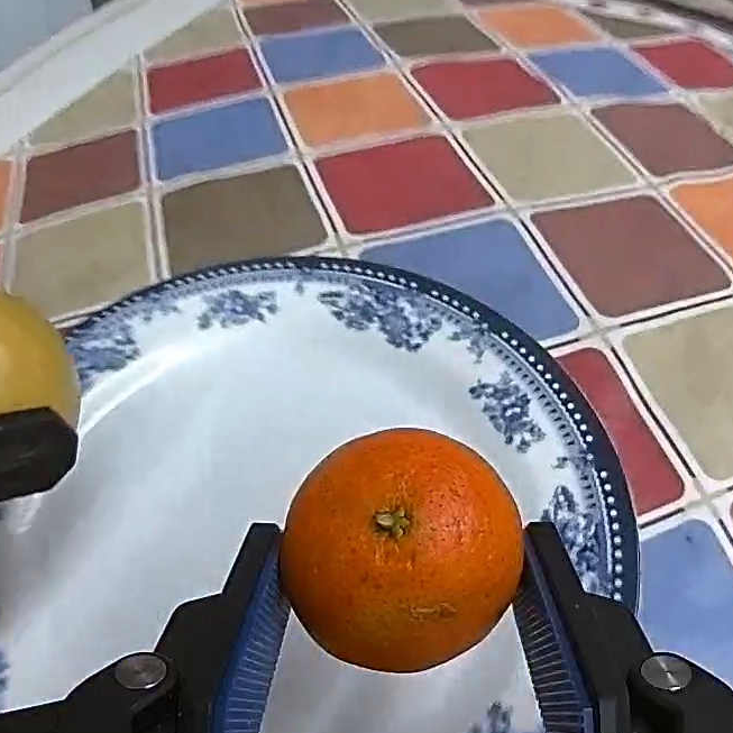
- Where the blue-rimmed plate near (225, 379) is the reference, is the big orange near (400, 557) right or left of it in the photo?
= right
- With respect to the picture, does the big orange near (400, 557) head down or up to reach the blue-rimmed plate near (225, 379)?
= up
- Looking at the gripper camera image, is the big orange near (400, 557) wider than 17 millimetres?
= Yes
